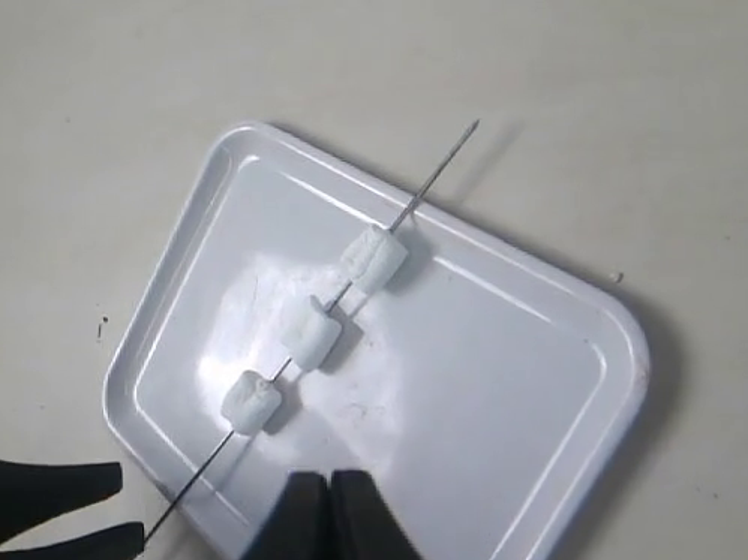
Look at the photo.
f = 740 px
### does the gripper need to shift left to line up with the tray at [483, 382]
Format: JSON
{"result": false}

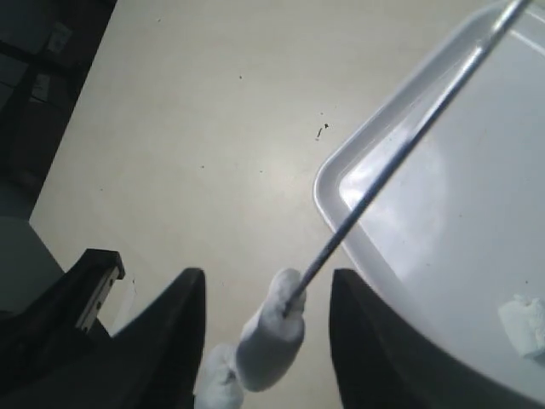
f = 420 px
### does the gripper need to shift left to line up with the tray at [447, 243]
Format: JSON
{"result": false}

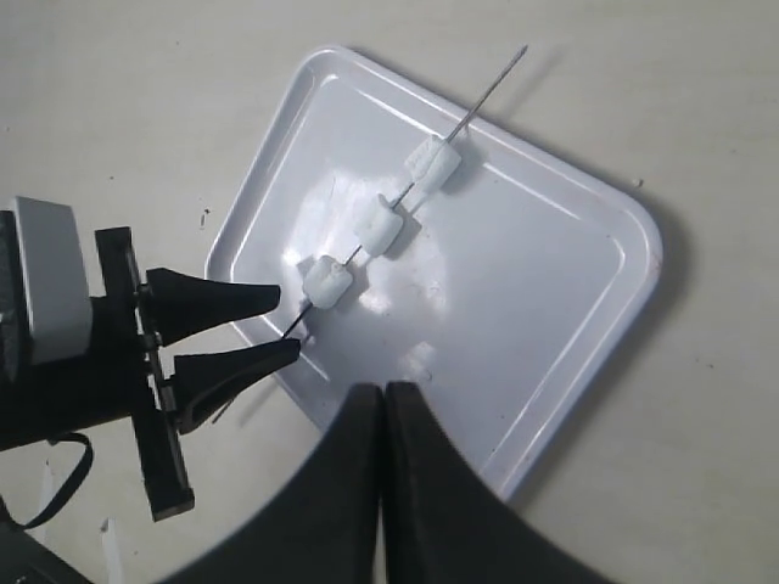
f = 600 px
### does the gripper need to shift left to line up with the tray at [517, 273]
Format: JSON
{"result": false}

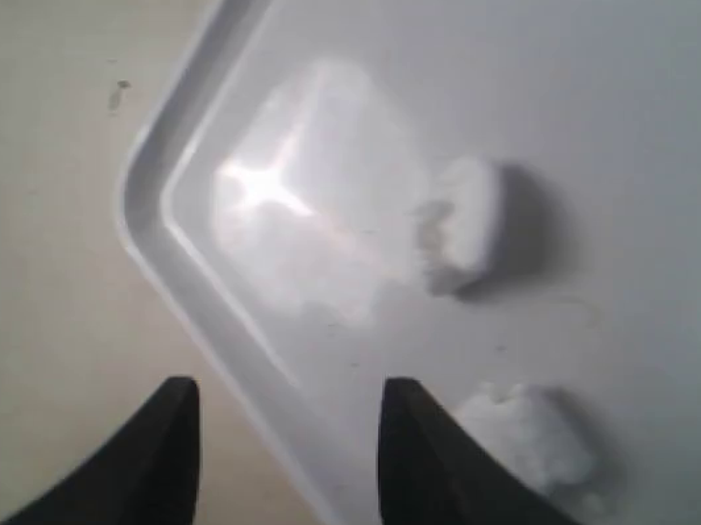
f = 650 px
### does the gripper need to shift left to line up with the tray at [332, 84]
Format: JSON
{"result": false}

